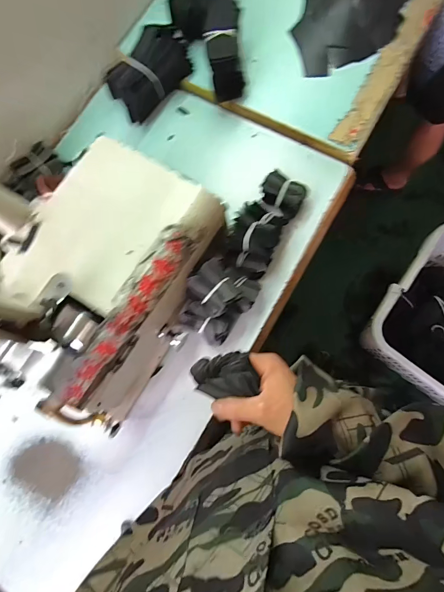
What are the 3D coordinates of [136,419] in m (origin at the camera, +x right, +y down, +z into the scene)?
(-0.137, 0.198, 0.569)

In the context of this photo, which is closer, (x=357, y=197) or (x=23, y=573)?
(x=23, y=573)

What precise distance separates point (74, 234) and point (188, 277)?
171 mm

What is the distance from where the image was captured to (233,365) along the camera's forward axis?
330mm

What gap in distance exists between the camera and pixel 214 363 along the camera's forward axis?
13.44 inches

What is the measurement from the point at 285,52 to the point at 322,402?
0.675 m

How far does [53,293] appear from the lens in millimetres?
477

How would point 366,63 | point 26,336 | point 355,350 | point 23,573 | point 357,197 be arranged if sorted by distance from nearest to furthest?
point 26,336 → point 23,573 → point 366,63 → point 355,350 → point 357,197

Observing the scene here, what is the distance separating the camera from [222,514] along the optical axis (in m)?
0.310

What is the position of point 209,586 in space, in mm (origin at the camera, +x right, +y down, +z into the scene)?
(-9, 206, 253)

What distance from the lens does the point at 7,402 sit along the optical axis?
59.5cm

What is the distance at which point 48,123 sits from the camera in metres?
0.688

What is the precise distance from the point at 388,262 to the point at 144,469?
1.295 metres

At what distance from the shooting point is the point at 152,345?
0.557 meters

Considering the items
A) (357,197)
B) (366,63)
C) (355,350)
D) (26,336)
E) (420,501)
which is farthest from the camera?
(357,197)

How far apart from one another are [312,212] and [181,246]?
269 mm

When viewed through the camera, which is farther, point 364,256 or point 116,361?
point 364,256

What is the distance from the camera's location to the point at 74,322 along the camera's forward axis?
476mm

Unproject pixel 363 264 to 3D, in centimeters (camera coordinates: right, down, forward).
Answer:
(62.2, -13.9, 150.3)

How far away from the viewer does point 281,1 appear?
0.683m

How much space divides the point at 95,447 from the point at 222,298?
32.1 cm

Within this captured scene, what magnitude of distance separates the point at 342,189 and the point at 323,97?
0.602 ft

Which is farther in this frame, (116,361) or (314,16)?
(314,16)
